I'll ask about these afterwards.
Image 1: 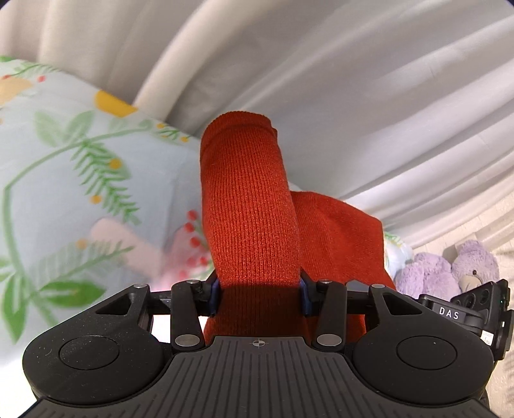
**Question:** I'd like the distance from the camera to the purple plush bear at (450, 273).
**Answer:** around 49.5cm

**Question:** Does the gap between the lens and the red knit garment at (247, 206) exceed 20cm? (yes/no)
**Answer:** no

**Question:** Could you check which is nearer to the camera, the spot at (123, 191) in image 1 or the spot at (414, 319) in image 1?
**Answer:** the spot at (414, 319) in image 1

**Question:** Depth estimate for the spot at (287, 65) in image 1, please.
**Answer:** around 27.7cm

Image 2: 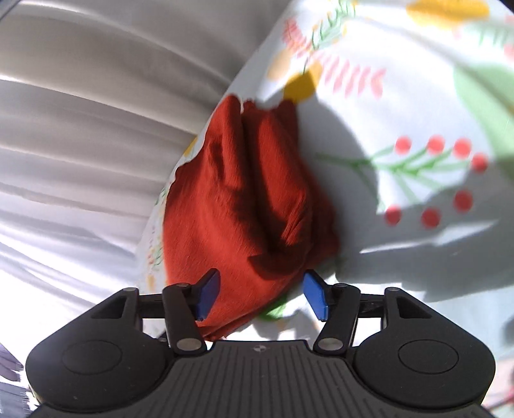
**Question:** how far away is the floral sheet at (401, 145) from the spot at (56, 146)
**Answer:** around 65.3cm

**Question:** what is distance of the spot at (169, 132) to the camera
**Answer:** around 51.2cm

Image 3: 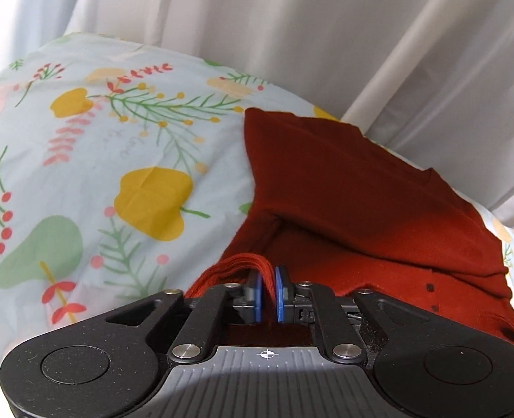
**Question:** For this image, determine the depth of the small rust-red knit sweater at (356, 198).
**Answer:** around 28.4cm

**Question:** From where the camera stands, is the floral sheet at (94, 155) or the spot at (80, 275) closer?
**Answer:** the spot at (80, 275)

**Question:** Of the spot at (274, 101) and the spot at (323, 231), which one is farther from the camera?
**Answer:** the spot at (274, 101)

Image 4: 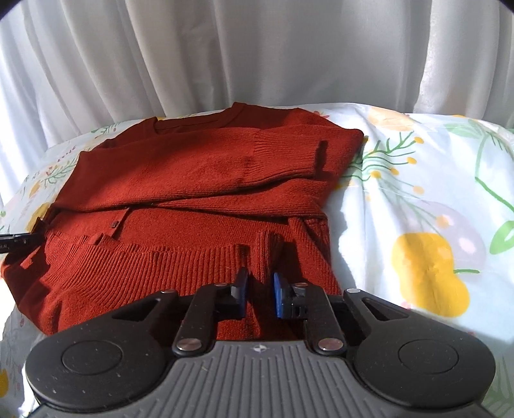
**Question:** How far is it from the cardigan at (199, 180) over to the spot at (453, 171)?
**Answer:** around 27.9cm

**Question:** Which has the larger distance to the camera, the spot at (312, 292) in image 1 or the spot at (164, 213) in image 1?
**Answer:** the spot at (164, 213) in image 1

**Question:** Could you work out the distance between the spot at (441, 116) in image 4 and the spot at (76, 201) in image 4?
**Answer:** around 57.3cm

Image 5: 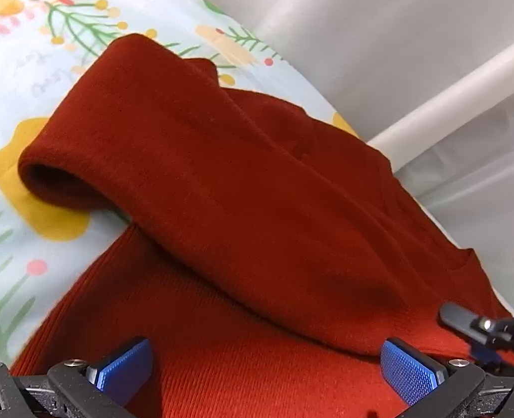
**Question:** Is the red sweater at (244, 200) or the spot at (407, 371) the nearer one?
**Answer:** the spot at (407, 371)

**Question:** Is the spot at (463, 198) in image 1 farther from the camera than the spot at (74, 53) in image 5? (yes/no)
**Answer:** yes

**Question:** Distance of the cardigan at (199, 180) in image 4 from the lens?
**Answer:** around 24.2cm

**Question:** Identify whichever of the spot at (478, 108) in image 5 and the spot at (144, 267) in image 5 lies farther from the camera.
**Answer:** the spot at (478, 108) in image 5

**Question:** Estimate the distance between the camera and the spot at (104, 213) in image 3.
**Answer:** around 19.7cm

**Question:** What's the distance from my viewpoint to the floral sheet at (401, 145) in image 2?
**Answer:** around 11.8cm

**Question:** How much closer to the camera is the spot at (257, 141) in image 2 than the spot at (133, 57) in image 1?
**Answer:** 3.3cm

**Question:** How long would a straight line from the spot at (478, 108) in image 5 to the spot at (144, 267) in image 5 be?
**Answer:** around 37.2cm

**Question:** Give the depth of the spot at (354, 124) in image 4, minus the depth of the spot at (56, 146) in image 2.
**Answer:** -13.5cm

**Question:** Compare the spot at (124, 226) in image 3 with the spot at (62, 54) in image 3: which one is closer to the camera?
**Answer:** the spot at (124, 226) in image 3

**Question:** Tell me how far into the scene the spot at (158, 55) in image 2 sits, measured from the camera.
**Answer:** around 35.6cm

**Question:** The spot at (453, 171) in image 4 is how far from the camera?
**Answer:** around 18.9cm

